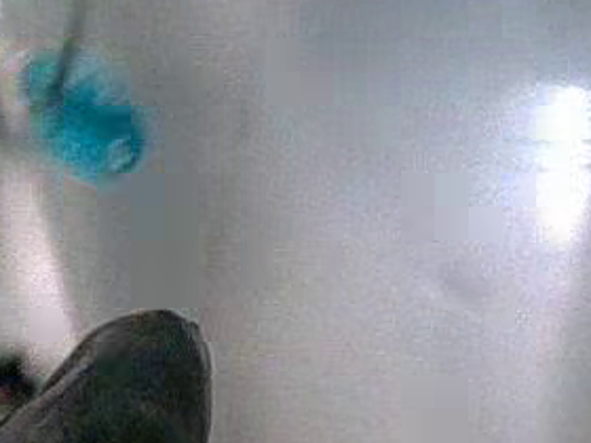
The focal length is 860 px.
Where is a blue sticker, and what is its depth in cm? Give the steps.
Pixel: (89, 129)
Edge pixels: (47, 56), (120, 174)
Apparent span = √((120 - 47)² + (174 - 56)²) = 139 px
Physical span ≈ 6.1 cm
Depth = focal length × physical span / apparent span = 860 × 6.1 / 139 = 37.7 cm
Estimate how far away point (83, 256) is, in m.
0.450
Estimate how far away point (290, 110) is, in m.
0.365
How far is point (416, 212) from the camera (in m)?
0.371
